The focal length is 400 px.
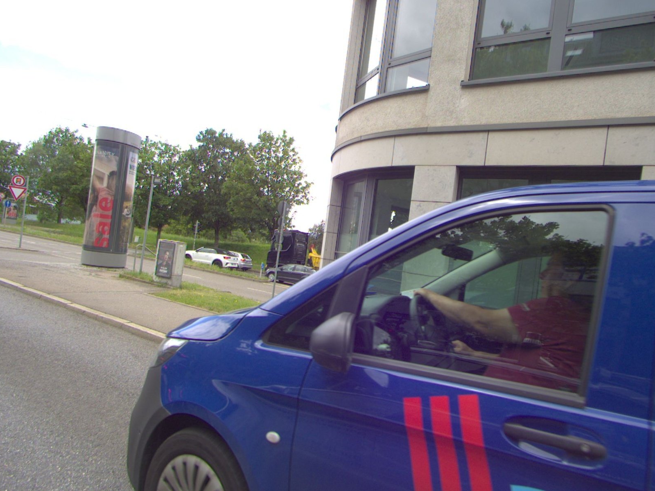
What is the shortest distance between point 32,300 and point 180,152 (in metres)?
35.2

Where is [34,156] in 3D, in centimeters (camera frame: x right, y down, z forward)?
(-3860, -1127, 5545)

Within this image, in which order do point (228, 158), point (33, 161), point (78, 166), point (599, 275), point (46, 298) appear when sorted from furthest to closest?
point (33, 161), point (228, 158), point (78, 166), point (46, 298), point (599, 275)

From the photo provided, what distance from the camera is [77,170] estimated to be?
4188cm

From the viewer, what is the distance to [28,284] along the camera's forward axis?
8604 mm

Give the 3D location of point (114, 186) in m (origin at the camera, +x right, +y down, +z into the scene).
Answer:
(-7.55, -2.00, 14.76)

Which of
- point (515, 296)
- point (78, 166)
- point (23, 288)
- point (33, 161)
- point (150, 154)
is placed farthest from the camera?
point (33, 161)

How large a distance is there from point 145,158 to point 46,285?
105ft

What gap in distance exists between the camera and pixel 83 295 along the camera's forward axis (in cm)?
811

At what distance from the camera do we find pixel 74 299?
756 cm

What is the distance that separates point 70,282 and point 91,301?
2.67 metres

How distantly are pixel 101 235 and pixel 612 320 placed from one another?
16.1 m

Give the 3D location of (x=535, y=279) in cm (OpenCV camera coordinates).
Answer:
(66, 10, 126)

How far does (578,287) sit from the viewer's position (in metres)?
1.51

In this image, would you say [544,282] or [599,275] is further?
[599,275]

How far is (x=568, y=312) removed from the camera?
135 cm

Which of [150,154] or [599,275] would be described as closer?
[599,275]

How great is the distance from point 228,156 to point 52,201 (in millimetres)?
28948

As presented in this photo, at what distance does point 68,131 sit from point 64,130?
0.45 metres

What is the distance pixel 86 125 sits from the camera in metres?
37.9

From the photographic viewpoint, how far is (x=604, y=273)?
148 cm

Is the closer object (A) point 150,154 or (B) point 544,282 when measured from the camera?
(B) point 544,282

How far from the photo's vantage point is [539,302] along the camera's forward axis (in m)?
1.28
